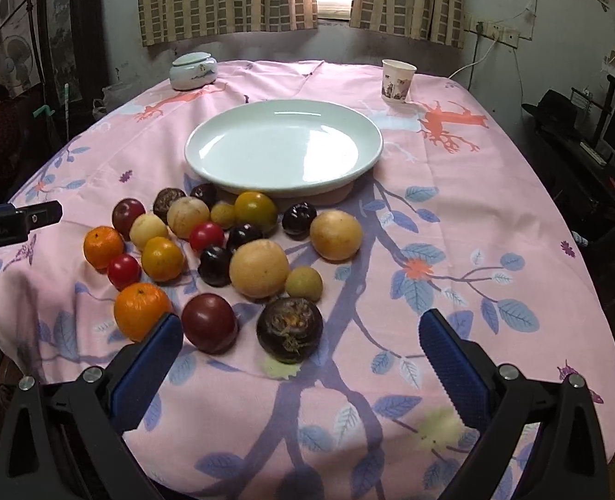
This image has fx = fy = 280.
| pixel (67, 162) distance from viewpoint (cm) | 37.1 |
| pixel (363, 46) camera distance (cm) | 98.7 |
| far object pixel (191, 43) vs pixel (379, 461) | pixel (191, 43) |
| pixel (483, 189) distance from viewpoint (cm) | 29.9 |
| sensor-to-pixel (211, 170) distance (cm) | 32.4 |
| real distance pixel (363, 46) to pixel (191, 43) (cm) | 86.3 |
| depth at pixel (357, 420) (cm) | 13.6 |
